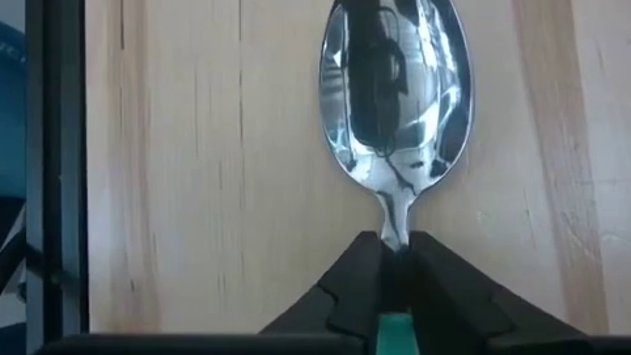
closer to viewer the spoon at pixel (393, 74) vs point (207, 260)	The spoon at pixel (393, 74).
point (547, 110) z-depth	91 millimeters.
farther object (point (587, 135) | point (228, 228))	Point (228, 228).
point (555, 140) depth estimate	91 millimeters.
point (122, 80) distance to camera	119 millimeters.
point (228, 228) to the spoon at pixel (393, 74) straight line	55 millimeters.
depth at point (128, 178)	117 millimeters.
true distance point (128, 178) to point (122, 80)	27 millimeters.
